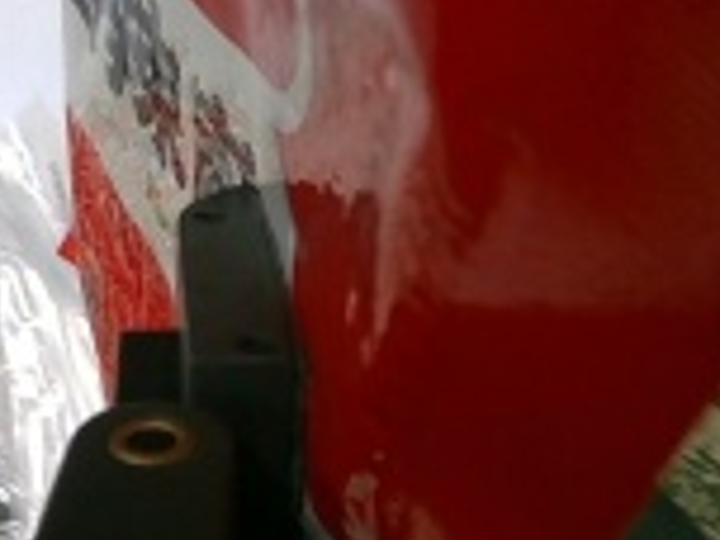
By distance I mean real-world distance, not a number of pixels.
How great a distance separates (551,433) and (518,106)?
0.68 inches

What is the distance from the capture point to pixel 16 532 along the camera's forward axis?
0.30 meters

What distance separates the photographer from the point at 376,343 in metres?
0.07

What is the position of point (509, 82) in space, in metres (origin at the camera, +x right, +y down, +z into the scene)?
(0.007, -0.009, 0.053)

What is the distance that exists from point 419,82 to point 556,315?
15mm

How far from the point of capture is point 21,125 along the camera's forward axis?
0.39 metres

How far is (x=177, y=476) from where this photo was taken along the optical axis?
69 mm

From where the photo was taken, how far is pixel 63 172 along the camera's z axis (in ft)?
1.25

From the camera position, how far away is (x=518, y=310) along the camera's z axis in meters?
0.06

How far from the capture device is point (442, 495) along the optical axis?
0.07m

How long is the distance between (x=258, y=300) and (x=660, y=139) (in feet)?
0.15

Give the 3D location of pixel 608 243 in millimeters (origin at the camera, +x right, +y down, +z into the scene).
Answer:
(11, -1, 50)

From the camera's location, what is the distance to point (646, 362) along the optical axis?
0.05 meters

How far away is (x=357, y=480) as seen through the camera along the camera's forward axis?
0.247ft

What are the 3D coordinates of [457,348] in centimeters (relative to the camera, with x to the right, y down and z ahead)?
(0.5, 0.4, 6.2)
